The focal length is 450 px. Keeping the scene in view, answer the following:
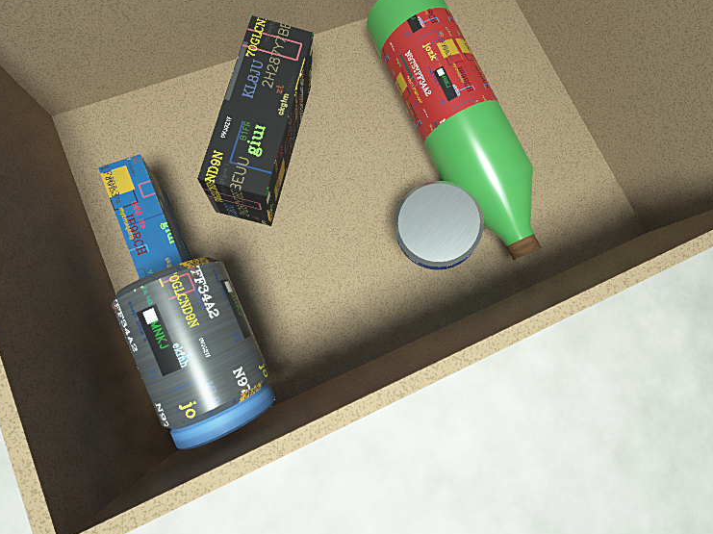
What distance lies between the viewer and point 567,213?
0.541 metres

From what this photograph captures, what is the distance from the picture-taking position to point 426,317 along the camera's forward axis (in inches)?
19.46

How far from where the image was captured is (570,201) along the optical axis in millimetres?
545

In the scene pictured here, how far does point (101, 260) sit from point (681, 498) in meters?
0.660

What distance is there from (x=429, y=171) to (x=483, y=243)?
104 mm

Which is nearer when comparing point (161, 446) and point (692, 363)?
point (161, 446)

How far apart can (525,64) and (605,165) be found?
0.529 ft

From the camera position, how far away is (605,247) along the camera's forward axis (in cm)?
53.9

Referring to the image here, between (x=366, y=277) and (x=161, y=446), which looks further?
(x=366, y=277)

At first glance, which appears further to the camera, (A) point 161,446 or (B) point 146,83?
(B) point 146,83

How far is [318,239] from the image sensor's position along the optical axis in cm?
49.5

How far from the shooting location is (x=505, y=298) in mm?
506

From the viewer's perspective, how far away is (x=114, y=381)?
1.203 ft

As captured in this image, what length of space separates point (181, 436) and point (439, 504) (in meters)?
0.287

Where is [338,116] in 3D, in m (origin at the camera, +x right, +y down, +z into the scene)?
(-0.022, -0.176, 0.527)

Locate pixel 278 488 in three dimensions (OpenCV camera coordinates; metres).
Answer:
(-0.077, 0.217, 0.445)

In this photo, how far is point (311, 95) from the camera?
0.527 meters
